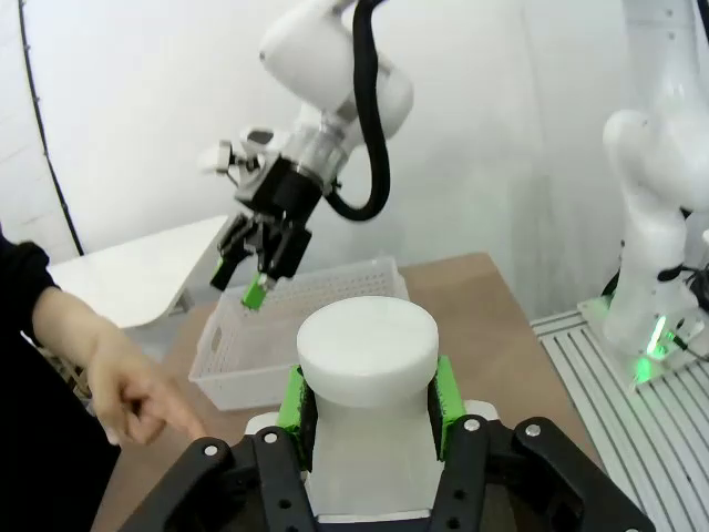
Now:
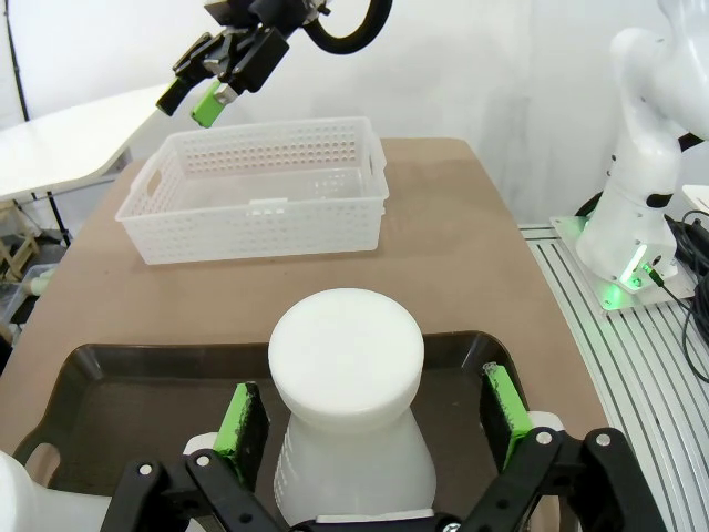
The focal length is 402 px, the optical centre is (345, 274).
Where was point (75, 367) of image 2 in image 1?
hidden
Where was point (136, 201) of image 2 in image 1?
[204, 359]
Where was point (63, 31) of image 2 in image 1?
[104, 174]
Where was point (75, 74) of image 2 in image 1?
[123, 214]
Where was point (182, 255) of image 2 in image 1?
[250, 401]
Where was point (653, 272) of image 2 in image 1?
[676, 337]
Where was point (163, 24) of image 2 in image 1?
[197, 162]
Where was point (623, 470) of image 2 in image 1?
on the gripper
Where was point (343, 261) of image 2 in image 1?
hidden
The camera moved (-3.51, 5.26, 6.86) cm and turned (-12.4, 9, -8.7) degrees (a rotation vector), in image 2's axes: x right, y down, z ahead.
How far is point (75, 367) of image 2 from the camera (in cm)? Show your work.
Same point in image 1: hidden, so can't triangulate
Depth by eye ≈ 30.9 cm
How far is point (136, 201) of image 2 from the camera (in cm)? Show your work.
Same point in image 1: (204, 359)
Lens distortion: too large to triangulate
Depth by eye ≈ 41.9 cm
